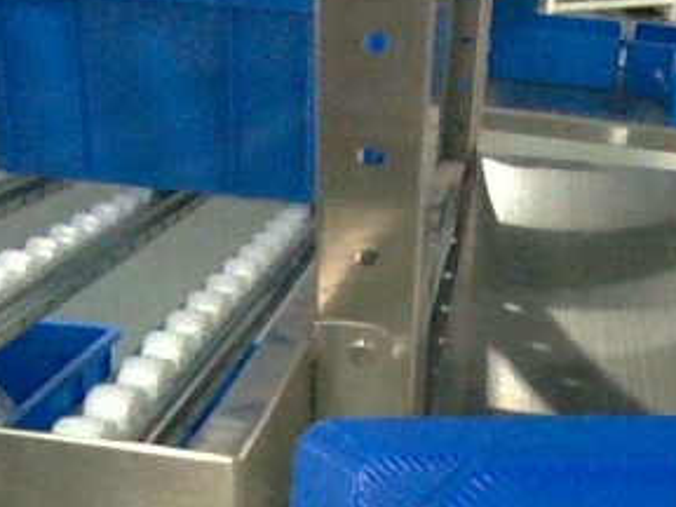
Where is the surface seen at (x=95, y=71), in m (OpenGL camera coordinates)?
(-0.195, 0.146, -0.834)

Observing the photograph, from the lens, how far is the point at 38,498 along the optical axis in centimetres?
36.9

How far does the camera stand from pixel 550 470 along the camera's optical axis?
0.219ft

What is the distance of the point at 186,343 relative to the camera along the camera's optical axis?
0.530 m

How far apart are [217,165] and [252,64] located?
9.2 cm

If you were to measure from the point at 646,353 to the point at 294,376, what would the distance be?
365mm

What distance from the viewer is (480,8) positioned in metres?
1.023

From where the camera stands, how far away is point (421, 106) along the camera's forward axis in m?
0.415

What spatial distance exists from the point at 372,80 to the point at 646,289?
469 millimetres

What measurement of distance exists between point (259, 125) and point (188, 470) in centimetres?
49.3

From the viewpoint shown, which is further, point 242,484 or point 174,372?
point 174,372

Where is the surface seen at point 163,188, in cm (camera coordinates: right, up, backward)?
(-15.2, 5.4, -88.3)

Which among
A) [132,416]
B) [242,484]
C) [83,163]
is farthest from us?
[83,163]

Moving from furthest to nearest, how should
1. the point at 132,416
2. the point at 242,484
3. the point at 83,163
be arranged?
the point at 83,163 > the point at 132,416 > the point at 242,484

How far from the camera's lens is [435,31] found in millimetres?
446

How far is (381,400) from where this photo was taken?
0.476m

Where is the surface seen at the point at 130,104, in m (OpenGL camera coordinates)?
(-0.169, 0.120, -0.837)

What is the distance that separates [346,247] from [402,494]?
379 mm

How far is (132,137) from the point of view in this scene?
847mm

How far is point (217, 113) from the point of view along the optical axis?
0.820 meters

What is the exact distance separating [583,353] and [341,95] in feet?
1.184
